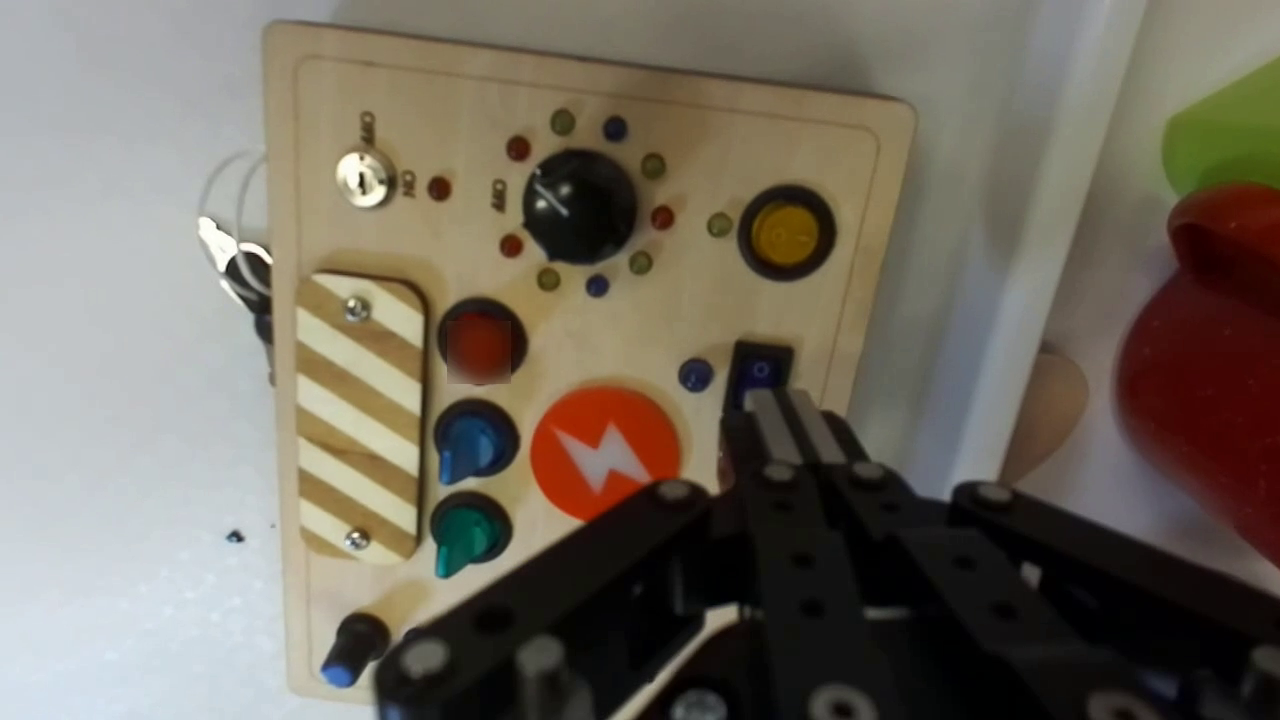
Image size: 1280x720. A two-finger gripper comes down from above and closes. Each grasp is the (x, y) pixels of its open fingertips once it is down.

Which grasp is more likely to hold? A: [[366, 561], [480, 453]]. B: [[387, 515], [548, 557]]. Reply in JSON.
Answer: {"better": "B", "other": "slips"}

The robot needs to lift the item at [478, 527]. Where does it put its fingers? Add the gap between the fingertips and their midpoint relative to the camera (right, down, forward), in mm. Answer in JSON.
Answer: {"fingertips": [[387, 516], [545, 570]], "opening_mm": 46, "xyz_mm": [-48, 50, 202]}

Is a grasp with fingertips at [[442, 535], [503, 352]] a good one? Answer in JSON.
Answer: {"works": false, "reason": "blocked"}

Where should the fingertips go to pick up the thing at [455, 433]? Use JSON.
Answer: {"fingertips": [[450, 498], [488, 392]]}

